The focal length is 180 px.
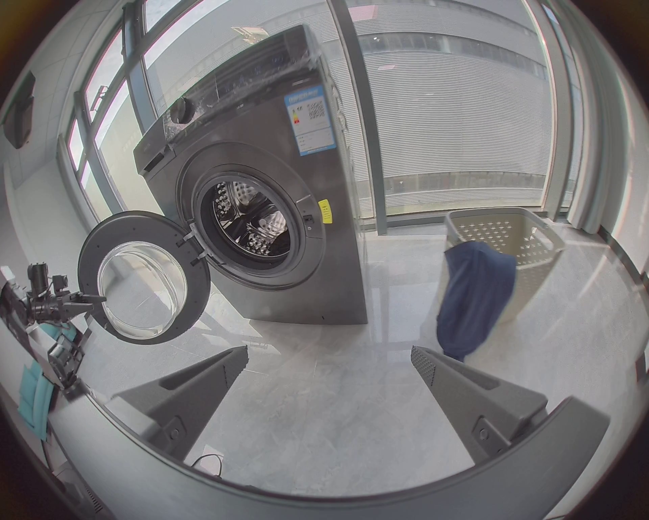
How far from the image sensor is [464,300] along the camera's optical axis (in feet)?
1.126

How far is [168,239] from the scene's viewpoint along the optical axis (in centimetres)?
40.5

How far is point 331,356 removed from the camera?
58.5 centimetres

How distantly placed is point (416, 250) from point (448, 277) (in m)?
0.414

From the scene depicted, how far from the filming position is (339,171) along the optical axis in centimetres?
30.2

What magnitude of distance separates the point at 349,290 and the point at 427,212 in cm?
96.1

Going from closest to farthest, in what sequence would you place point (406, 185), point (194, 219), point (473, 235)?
point (194, 219)
point (473, 235)
point (406, 185)

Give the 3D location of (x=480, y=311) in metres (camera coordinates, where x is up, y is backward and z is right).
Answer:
(-0.126, -0.329, 0.379)

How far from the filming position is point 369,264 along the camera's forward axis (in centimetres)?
91.8

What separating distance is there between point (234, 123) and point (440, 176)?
116.2 cm

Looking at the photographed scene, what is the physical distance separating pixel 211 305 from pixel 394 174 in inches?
54.44

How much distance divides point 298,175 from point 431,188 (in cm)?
105.0

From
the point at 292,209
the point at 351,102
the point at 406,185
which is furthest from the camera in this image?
the point at 406,185

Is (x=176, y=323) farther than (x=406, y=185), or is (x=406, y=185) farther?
(x=406, y=185)

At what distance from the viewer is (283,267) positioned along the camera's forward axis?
50.2 centimetres

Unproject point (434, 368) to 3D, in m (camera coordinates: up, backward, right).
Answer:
(-0.059, -0.077, 0.060)

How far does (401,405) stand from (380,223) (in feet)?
3.030

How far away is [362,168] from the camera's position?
0.947 metres

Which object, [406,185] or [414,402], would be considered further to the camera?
[406,185]

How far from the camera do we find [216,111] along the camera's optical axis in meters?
0.237

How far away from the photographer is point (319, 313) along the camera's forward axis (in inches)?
24.73

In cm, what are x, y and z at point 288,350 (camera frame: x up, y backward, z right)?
(-36.1, -63.7, -14.3)

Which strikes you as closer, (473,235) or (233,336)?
(473,235)
